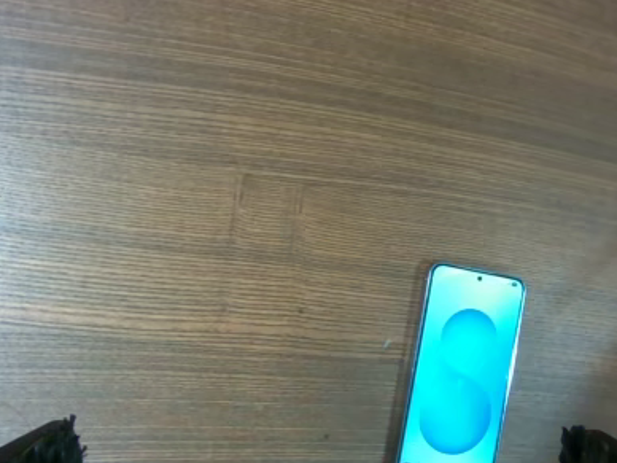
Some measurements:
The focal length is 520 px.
1. Give the distance from the end effector fingertips to the phone. Measure in millimeters. Leave out the unit.
256
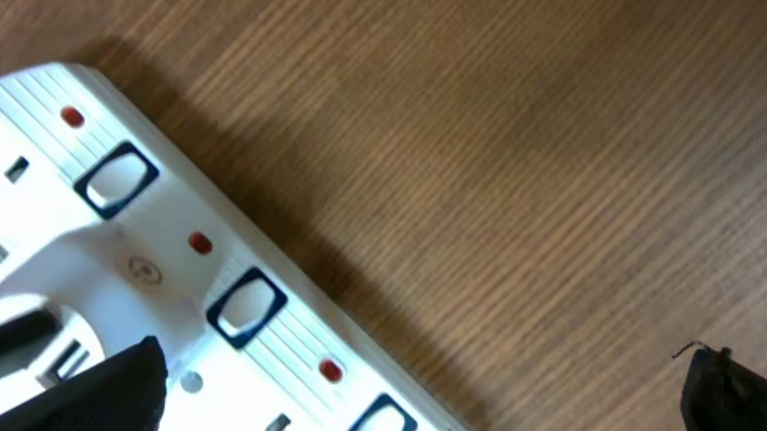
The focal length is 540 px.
2. Give the distance from the end effector fingertips to the white power strip. Measure in millimeters. Leave out the unit.
134
